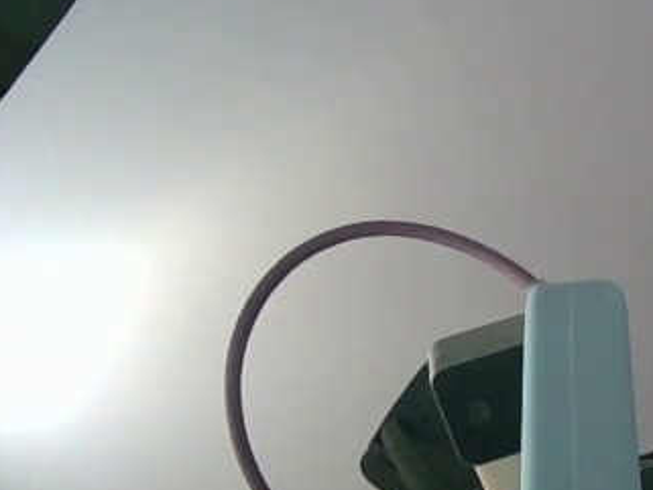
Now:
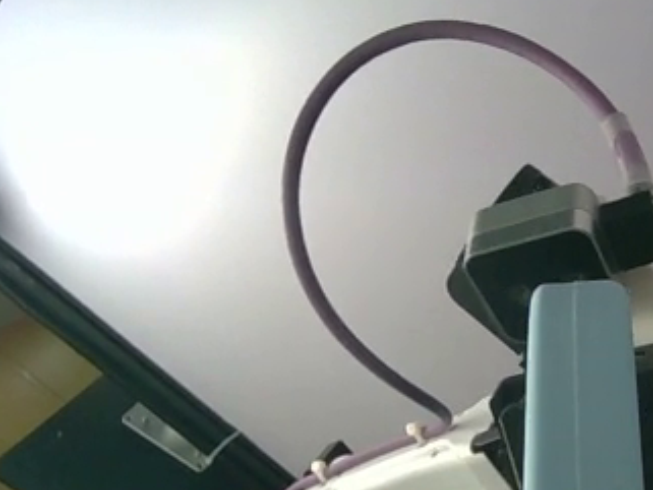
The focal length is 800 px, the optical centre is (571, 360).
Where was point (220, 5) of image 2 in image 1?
[139, 207]
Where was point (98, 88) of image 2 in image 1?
[13, 286]
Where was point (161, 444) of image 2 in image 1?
out of view
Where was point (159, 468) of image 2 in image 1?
out of view
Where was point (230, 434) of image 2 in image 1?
out of view
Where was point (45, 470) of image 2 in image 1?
out of view
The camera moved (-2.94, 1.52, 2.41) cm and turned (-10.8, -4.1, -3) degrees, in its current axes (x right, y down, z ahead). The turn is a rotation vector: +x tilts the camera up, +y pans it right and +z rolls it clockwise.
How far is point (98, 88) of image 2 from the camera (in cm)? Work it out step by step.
Same point in image 1: (13, 286)
Lens distortion: too large to triangulate
Depth ~ 73.7 cm
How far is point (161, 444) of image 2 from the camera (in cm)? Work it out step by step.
Same point in image 1: out of view, so can't triangulate
Depth ~ 92.1 cm
